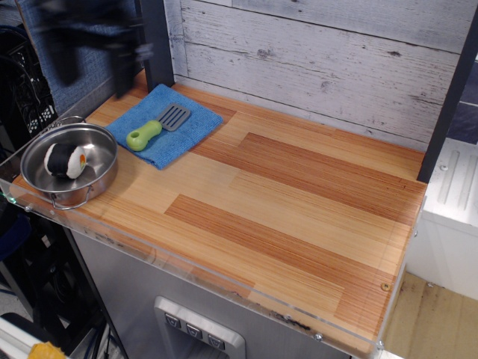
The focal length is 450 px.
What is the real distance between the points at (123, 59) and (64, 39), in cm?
6.0
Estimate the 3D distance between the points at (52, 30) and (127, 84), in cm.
7.1
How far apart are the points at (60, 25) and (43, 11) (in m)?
0.021
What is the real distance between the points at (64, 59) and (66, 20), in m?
0.051
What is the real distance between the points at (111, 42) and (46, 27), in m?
0.064
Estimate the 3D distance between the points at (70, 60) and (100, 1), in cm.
7.1
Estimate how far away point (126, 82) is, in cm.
36.3
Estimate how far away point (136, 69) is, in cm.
37.6
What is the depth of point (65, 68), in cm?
39.0
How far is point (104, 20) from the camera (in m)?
0.337
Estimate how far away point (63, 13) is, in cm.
34.2
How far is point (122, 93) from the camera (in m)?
0.369
